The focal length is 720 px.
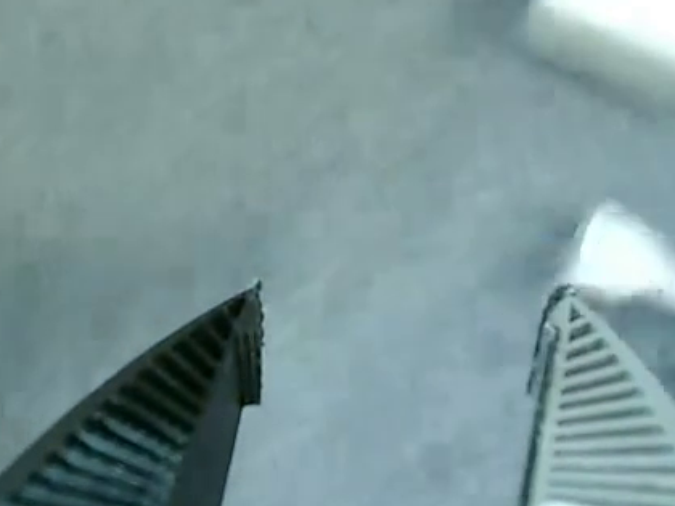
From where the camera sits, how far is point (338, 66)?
210mm

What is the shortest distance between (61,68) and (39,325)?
8.4 cm

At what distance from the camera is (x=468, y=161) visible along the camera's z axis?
206 millimetres

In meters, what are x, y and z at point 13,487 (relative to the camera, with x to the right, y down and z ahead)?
(-0.037, 0.027, 0.084)

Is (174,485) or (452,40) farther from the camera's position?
(452,40)

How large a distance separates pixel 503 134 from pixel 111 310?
132 mm

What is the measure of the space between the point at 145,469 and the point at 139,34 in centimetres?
16.4

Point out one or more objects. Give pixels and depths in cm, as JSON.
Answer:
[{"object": "blurred white two-prong plug", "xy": [643, 265], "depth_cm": 20.0}]

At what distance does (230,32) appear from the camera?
21.4 cm

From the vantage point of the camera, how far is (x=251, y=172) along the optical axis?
21.8cm

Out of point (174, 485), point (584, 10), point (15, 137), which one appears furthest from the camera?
point (15, 137)

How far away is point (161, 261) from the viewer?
226mm

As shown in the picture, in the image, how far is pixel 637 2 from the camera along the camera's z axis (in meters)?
0.191

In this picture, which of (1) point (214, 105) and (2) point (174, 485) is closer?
(2) point (174, 485)

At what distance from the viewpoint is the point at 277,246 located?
0.219 metres

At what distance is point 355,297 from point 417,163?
0.044 meters

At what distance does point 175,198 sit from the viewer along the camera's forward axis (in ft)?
0.731

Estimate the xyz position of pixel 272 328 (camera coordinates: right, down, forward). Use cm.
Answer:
(-2.0, 2.3, 22.2)
